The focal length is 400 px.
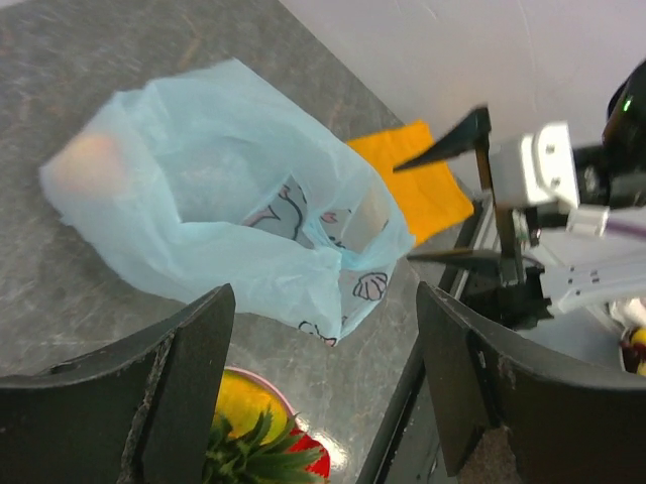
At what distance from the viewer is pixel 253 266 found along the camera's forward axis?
38.7 cm

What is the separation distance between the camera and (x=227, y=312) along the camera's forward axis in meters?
0.14

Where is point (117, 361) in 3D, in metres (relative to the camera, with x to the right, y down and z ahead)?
(-0.042, 0.024, 0.078)

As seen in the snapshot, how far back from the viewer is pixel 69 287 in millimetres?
407

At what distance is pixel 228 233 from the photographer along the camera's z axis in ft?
1.37

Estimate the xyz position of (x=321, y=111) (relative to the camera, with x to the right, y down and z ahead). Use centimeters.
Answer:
(-1.3, -23.1, 69.1)

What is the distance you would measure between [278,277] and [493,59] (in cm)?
57.2

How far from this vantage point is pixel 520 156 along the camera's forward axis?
23.5cm

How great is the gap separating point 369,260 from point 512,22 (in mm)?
479

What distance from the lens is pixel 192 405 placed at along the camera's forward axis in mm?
104

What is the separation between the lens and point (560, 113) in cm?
69.3

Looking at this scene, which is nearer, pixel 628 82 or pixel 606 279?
pixel 628 82

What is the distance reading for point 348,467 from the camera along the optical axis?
1.591 feet

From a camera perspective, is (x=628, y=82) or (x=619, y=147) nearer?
(x=628, y=82)

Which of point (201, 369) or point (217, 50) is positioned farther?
point (217, 50)

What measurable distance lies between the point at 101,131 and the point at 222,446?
0.33 metres

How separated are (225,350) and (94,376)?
72mm

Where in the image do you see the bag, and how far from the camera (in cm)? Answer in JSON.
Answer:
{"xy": [222, 192], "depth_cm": 49.8}
